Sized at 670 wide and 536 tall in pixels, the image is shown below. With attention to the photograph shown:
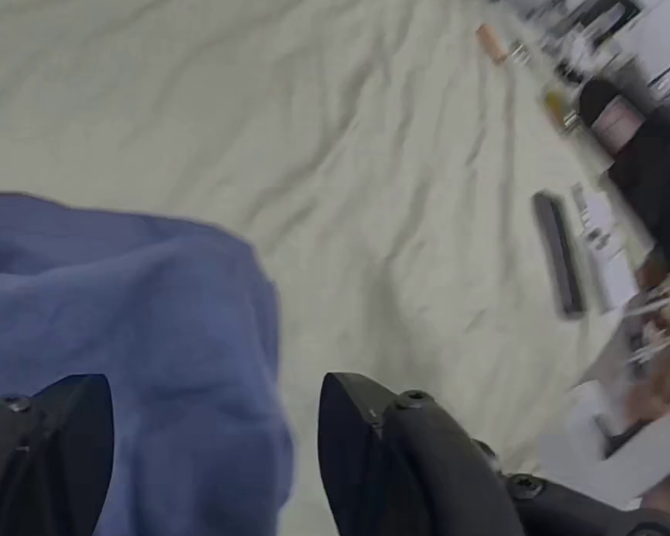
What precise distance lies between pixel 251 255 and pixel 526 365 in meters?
0.32

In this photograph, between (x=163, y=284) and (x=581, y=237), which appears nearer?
(x=163, y=284)

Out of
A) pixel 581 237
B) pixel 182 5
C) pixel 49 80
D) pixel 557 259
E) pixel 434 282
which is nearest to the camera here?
pixel 49 80

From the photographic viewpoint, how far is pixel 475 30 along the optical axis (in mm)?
695

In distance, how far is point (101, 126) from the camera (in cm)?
20.4

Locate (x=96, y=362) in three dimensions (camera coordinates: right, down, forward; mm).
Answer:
(-97, 44, 164)

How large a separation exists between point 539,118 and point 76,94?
0.77 meters

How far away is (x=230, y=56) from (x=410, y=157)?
184mm

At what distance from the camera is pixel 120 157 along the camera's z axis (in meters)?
0.21

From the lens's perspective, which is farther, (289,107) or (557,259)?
(557,259)

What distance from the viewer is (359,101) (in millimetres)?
366

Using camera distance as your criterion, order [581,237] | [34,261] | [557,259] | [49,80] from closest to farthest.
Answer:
[34,261]
[49,80]
[557,259]
[581,237]

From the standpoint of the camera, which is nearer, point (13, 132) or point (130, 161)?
point (13, 132)

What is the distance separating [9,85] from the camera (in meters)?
0.17

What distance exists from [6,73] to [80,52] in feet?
0.16

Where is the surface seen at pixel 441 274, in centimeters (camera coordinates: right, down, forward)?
(8.8, 0.7, 36.3)

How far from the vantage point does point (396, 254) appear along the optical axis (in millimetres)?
330

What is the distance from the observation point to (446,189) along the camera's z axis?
1.348ft

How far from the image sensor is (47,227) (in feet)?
0.54

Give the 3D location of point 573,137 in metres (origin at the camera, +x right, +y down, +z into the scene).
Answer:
(0.557, -0.261, 0.895)

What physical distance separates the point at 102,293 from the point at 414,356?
21.9 cm

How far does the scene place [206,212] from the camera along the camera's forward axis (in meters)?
0.23

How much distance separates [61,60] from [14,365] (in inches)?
6.80
